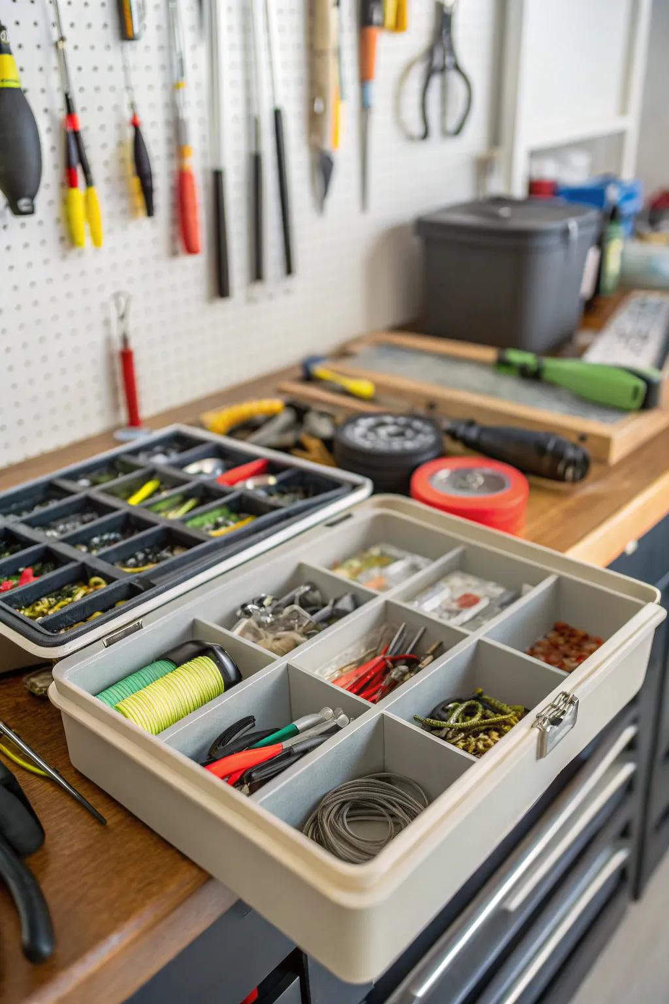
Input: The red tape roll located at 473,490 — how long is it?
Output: 0.105 m.
